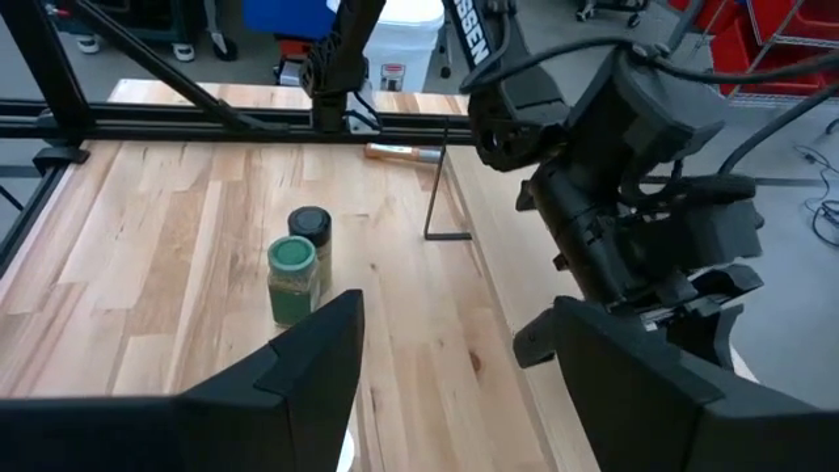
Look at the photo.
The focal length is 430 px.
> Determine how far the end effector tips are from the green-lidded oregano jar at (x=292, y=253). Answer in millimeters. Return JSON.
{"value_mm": 324}
